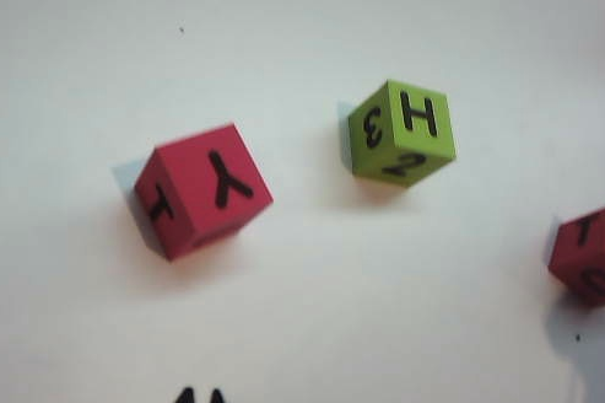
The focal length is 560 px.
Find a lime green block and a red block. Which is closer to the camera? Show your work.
Lime green block: pixel (400, 128), depth ≈ 36.6 cm
Red block: pixel (199, 187), depth ≈ 28.6 cm
Depths: 28.6 < 36.6
Answer: red block
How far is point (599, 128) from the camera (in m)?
0.555
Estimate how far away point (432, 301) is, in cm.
38.4
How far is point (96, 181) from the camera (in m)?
0.319
